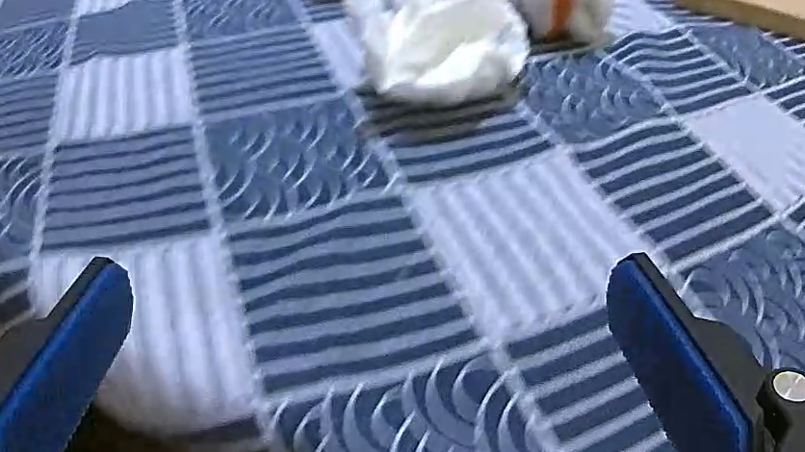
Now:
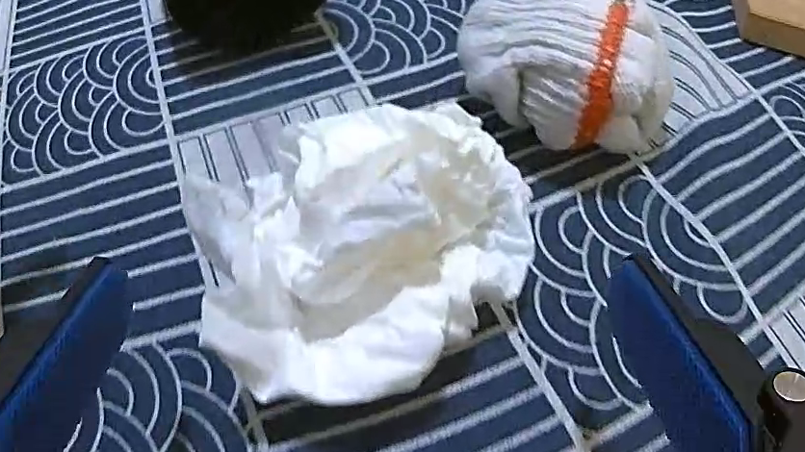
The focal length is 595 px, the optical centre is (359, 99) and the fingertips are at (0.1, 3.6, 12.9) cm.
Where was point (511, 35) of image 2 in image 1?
out of view
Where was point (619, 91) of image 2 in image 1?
out of view
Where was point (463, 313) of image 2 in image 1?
[489, 63]
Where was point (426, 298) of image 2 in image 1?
[470, 49]
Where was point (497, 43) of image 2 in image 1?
out of view
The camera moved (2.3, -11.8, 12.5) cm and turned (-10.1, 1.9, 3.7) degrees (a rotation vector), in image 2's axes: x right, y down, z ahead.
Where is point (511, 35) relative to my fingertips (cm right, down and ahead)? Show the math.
In image 1: out of view, so can't triangulate
Estimated depth ≈ 18.3 cm
Right of the camera = (x - centre x) × depth / focal length = (511 - 359) × 18.3 / 595 = 4.7 cm
Down from the camera = (y - centre y) × depth / focal length = (35 - 99) × 18.3 / 595 = -2.0 cm
Offset = (right, down, depth) - fingertips = (4.7, -2.0, 18.3) - (0.1, 3.6, 12.9) = (4.6, -5.6, 5.4) cm
Between the fingers? no
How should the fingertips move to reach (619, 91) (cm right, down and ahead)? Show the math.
In image 1: out of view, so can't triangulate
Estimated depth ≈ 16.7 cm
Right of the camera ≈ 7.8 cm
Down from the camera ≈ -0.2 cm
Offset = (right, down, depth) - fingertips = (7.8, -0.2, 16.7) - (0.1, 3.6, 12.9) = (7.7, -3.8, 3.8) cm
Between the fingers? no
